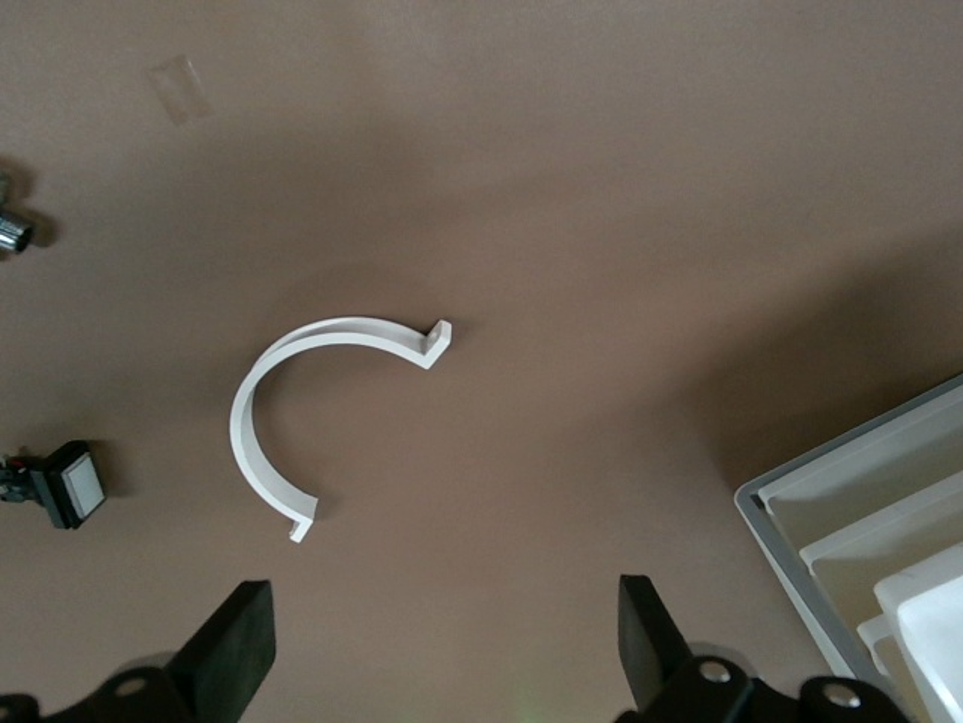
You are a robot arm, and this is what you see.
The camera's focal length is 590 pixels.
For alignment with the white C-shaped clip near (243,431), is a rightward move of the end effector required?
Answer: no
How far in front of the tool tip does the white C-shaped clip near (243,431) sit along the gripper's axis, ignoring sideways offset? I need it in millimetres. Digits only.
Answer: 220
